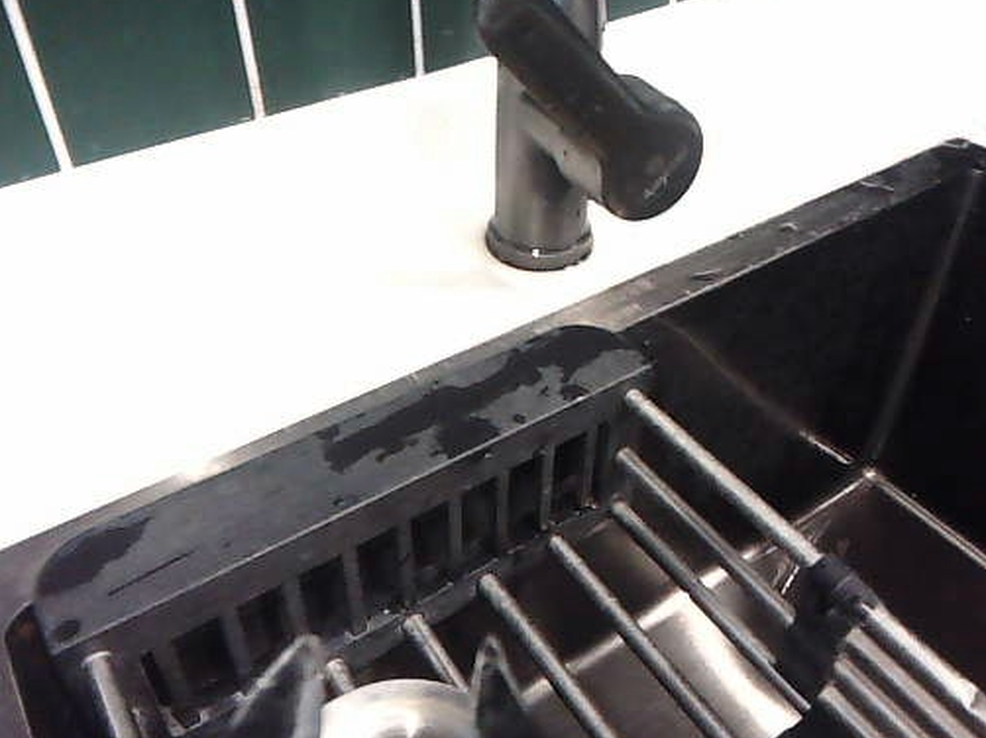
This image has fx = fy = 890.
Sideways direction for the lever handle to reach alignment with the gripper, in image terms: left.
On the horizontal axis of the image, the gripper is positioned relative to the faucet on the left.
